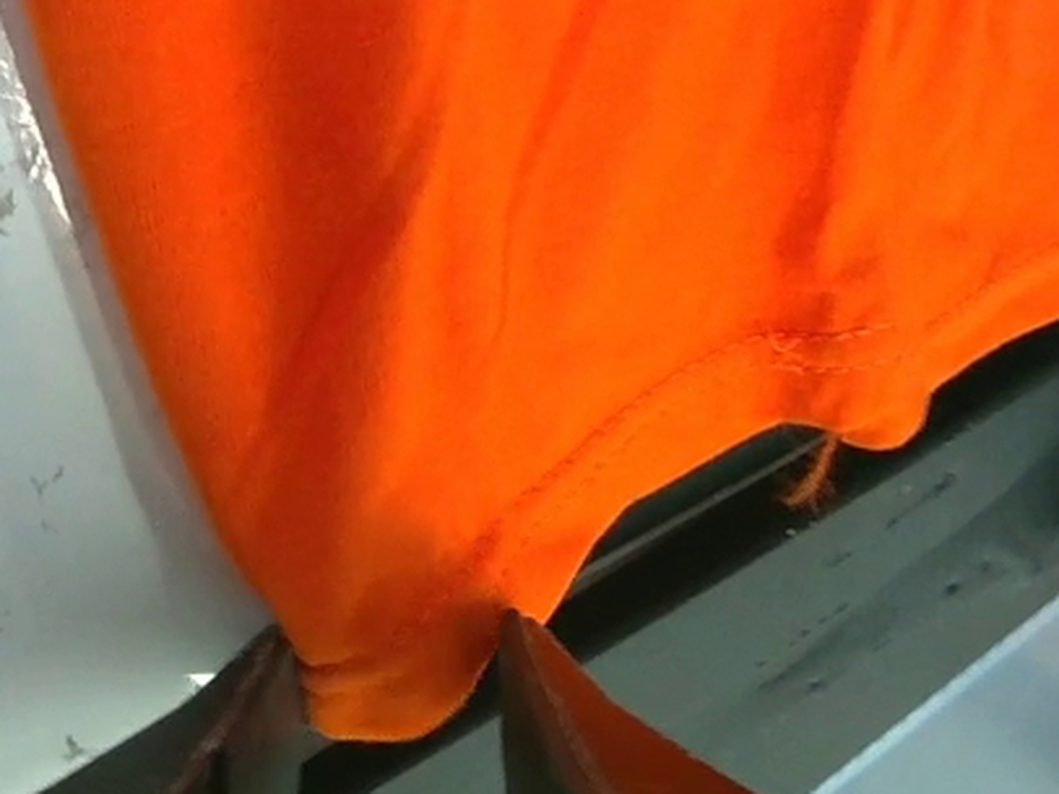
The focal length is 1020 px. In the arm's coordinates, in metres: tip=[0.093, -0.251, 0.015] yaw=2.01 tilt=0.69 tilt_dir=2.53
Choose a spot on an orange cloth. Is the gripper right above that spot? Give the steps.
Orange cloth: at (503, 201)
Spot straight below the gripper: (384, 639)
Gap right in the image ≈ 0.021 m
Gap up in the image ≈ 0.061 m
Image right, in the arm's axes = (cos(yaw), sin(yaw)) = (cos(2.01), sin(2.01)) = (-0.425, 0.905)
Image up, in the arm's axes = (-sin(yaw), cos(yaw)) = (-0.905, -0.425)
Move = gap right · image right + gap up · image up = 0.021 · (-0.425, 0.905) + 0.061 · (-0.905, -0.425) = (-0.064, -0.007) m
Target = tip + move = (0.093, -0.251) + (-0.064, -0.007) = (0.029, -0.258) m
Distance to move = √((-0.064)² + (-0.007)²) = 0.064 m
Lined up (within 0.02 m)? 0.064 ≥ 0.02, so no
